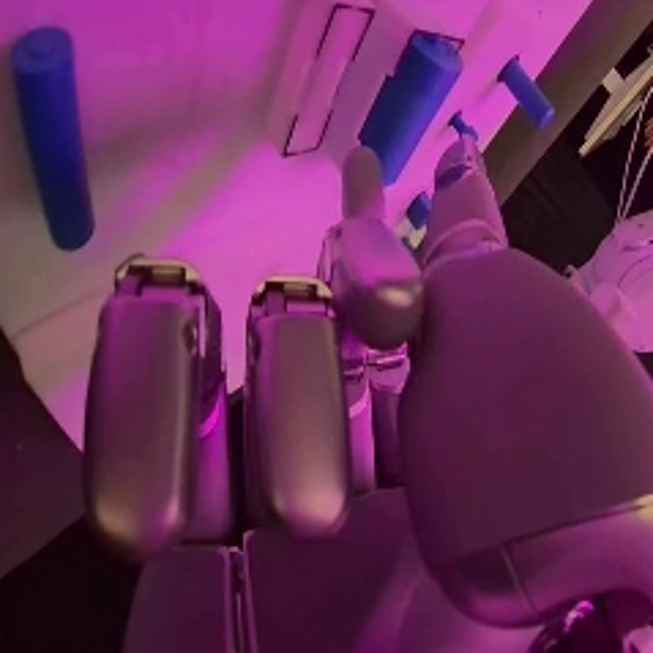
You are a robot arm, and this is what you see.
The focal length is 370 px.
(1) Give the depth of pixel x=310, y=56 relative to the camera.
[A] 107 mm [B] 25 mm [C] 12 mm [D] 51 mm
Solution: [A]
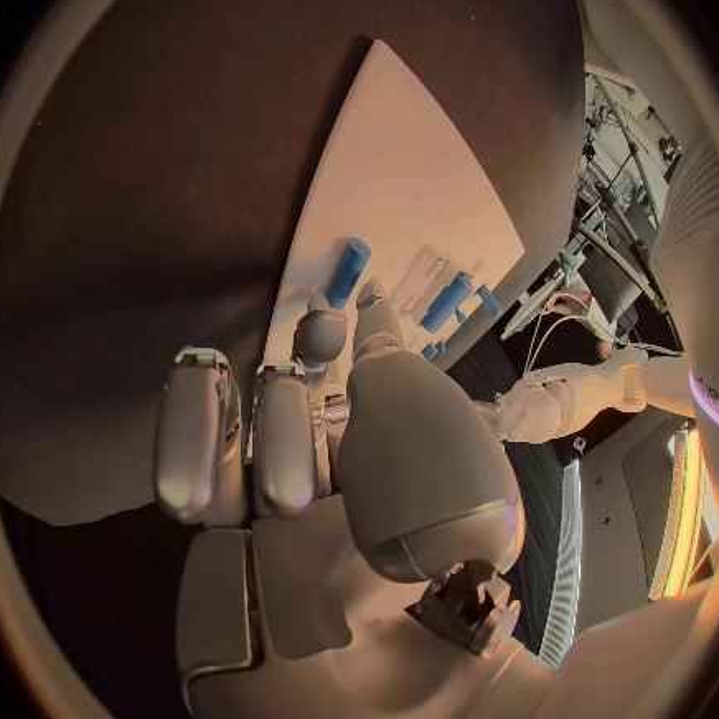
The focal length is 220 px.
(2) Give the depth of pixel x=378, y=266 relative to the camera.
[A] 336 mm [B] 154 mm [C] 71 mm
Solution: [B]
